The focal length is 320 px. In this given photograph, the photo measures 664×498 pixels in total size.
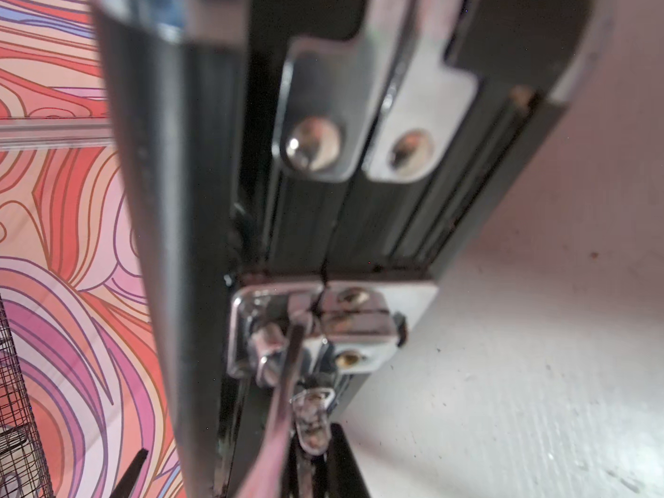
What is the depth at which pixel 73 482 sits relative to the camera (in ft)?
1.548

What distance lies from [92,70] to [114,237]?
260mm

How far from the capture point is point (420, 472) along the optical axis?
6.94 inches

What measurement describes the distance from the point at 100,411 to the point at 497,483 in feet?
2.048

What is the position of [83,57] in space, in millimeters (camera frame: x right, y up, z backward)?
(-358, 256, -434)

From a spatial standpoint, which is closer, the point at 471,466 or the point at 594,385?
the point at 594,385

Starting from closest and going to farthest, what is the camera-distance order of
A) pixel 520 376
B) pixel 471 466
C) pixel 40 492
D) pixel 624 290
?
1. pixel 624 290
2. pixel 520 376
3. pixel 471 466
4. pixel 40 492

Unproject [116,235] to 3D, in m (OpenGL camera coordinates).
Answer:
(-0.411, 0.023, -0.570)

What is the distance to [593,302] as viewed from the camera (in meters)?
0.103

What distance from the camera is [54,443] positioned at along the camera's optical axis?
46.6cm

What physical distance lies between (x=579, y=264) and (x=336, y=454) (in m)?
0.090

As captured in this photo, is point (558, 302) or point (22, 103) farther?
point (22, 103)

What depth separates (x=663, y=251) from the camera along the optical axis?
9.0 cm

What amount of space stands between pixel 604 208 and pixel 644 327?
0.107 ft

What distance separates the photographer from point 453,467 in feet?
0.517

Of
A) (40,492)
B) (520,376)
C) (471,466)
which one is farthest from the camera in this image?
(40,492)

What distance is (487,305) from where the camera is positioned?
0.425 feet

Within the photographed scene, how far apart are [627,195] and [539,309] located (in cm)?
4.1

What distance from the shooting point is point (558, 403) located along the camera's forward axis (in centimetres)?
11.6

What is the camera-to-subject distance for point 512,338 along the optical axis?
4.87 inches

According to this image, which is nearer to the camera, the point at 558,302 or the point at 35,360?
the point at 558,302

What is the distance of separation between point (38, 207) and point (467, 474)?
0.695 meters

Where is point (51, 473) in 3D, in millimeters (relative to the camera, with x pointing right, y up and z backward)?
(-449, -335, -456)
